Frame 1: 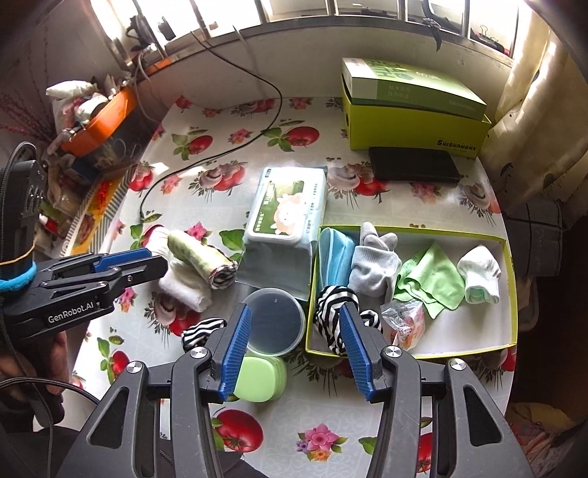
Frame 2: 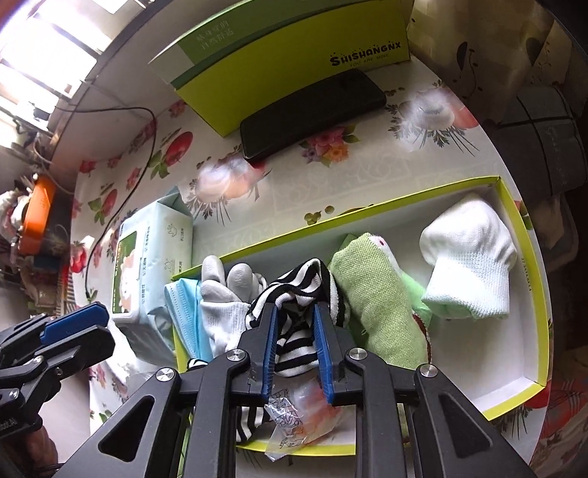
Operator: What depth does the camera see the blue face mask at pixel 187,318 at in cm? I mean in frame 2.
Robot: 17.3cm
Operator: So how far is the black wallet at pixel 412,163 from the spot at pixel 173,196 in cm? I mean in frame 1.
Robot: 45.9cm
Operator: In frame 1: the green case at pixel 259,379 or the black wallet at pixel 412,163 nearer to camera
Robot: the green case
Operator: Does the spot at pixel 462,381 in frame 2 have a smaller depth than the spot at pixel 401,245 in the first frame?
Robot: yes
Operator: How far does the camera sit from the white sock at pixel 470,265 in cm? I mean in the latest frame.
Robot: 10.3cm
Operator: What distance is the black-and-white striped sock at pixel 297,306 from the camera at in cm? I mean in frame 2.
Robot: 12.1cm
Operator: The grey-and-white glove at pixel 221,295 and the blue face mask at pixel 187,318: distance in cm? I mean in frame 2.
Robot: 5.7cm
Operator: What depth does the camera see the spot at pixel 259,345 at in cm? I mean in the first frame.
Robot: 21.2cm
